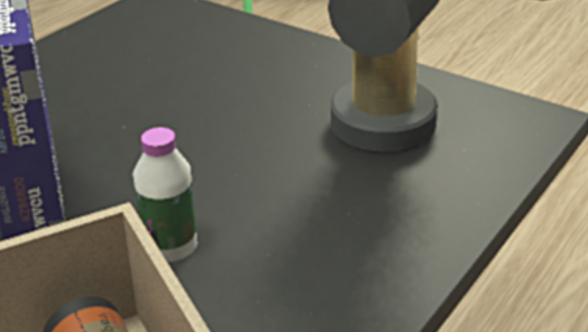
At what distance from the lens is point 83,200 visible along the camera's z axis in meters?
1.062

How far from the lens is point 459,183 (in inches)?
41.93

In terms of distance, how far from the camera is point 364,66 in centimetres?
109.2

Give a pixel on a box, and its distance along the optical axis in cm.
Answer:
(10,106), 90.7 cm

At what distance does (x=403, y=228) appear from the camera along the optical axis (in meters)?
1.003

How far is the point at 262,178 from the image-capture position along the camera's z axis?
1084mm

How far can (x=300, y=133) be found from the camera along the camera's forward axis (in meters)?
1.158

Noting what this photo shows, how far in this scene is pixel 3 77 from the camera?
2.916ft

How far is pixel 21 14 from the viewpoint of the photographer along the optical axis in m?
0.925

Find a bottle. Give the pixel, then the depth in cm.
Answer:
(166, 195), 92.9 cm
